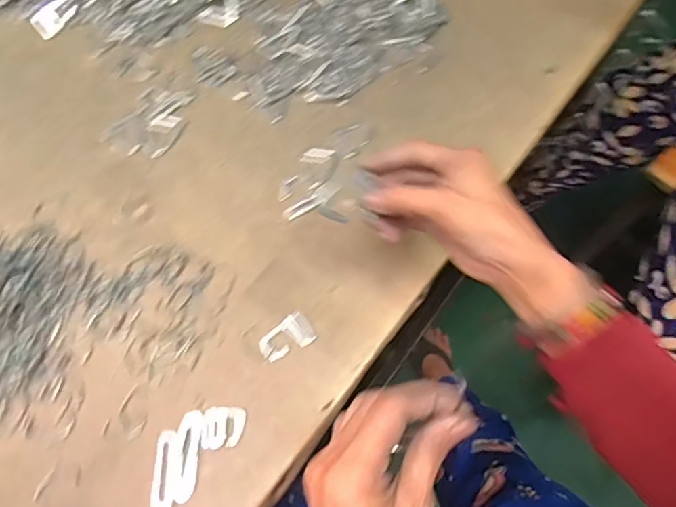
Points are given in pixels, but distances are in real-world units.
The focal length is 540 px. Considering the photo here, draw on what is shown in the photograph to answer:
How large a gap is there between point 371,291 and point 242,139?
207 mm

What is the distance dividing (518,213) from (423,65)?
293mm

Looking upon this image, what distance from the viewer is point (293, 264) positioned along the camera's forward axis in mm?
484

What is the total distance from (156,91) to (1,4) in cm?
23.7

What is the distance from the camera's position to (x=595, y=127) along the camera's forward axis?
2.773 ft

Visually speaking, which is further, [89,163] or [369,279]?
[89,163]

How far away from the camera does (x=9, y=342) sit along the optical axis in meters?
0.437

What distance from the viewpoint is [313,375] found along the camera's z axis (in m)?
0.439

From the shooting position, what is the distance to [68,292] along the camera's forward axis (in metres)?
0.461

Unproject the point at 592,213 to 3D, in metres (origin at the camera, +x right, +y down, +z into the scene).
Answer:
(0.583, -0.091, 1.234)

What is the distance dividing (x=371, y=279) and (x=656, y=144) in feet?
1.841

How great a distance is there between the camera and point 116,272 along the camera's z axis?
1.552 ft

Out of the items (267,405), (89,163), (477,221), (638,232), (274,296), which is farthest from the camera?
(638,232)

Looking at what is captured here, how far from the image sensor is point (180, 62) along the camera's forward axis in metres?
0.590

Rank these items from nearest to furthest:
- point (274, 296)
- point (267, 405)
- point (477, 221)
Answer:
1. point (477, 221)
2. point (267, 405)
3. point (274, 296)

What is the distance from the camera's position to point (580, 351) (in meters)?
0.336

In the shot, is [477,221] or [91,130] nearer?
[477,221]

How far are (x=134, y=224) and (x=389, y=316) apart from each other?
9.74 inches

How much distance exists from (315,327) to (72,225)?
0.798 feet

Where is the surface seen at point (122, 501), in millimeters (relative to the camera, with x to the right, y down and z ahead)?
(-158, 182, 393)

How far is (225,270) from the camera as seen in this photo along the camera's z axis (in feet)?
1.566

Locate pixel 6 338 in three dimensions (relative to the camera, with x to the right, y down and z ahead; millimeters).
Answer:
(-270, 69, 438)

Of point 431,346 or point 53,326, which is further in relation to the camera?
point 431,346
